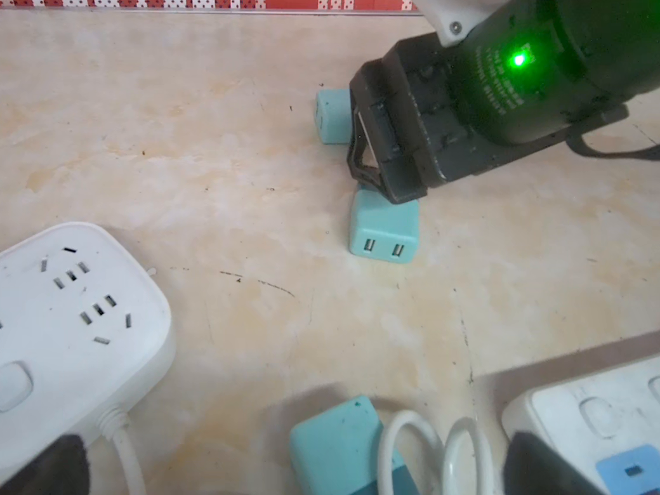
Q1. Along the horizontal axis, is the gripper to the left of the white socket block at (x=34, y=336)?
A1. no

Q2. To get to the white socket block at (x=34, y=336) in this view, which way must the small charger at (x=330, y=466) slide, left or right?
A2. left

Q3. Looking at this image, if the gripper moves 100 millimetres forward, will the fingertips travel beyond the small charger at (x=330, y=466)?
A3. yes

